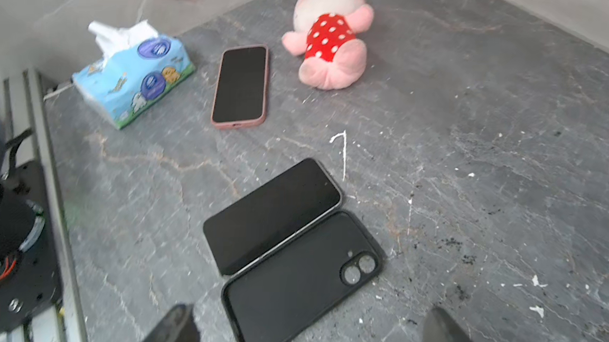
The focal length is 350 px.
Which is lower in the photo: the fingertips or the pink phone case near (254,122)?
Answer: the fingertips
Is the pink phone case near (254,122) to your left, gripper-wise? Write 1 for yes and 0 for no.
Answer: 1
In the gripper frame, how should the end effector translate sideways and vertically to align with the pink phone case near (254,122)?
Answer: left: 7.9 centimeters and down: 12.3 centimeters
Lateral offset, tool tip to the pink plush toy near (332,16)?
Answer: right: 2.4 centimeters
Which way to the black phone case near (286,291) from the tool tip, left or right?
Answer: left
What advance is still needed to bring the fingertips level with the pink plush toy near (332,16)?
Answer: 43.8 centimeters
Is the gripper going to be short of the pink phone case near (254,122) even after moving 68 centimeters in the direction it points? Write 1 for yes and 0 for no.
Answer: 0
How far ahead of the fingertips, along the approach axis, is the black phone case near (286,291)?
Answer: 17.1 centimeters
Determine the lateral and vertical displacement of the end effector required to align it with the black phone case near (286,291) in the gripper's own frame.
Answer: left: 2.6 centimeters and down: 19.9 centimeters
